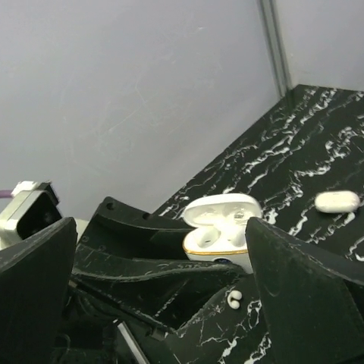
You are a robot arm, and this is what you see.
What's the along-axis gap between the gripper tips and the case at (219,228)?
0.9 in.
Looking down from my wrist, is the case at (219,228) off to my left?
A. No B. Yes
A
